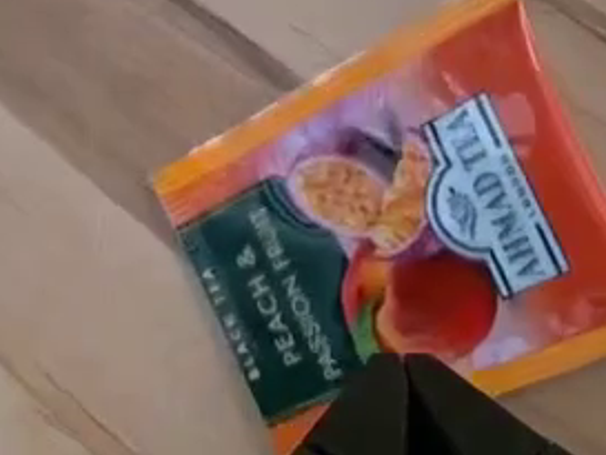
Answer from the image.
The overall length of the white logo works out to 3.3 cm.
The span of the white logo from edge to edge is 1.8 cm.
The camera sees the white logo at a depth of 12.5 cm.
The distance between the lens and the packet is 13.1 cm.
